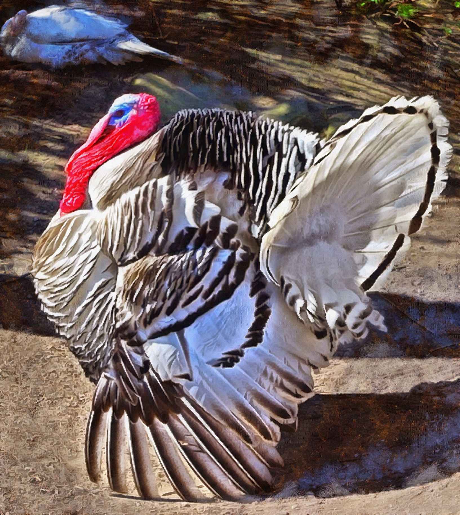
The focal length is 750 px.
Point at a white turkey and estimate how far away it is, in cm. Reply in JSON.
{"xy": [209, 282], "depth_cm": 125.7}
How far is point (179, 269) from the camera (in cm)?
125.7
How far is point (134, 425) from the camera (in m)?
1.288
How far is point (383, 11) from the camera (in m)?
1.485
